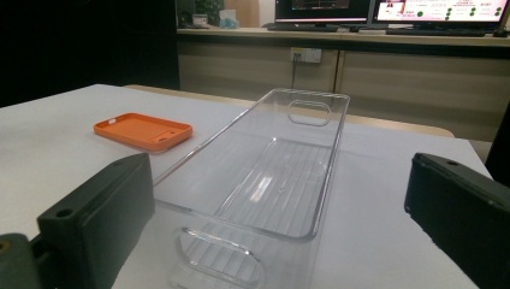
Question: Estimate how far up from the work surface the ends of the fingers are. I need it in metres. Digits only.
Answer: 0.112

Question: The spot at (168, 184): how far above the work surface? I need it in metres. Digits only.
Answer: 0.069

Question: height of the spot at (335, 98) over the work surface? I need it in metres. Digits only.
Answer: 0.067

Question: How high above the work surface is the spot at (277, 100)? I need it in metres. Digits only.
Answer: 0.057

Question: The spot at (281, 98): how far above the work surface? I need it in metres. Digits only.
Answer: 0.059

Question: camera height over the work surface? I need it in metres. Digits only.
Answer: 0.170

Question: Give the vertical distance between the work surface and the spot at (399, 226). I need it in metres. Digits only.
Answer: 0.000

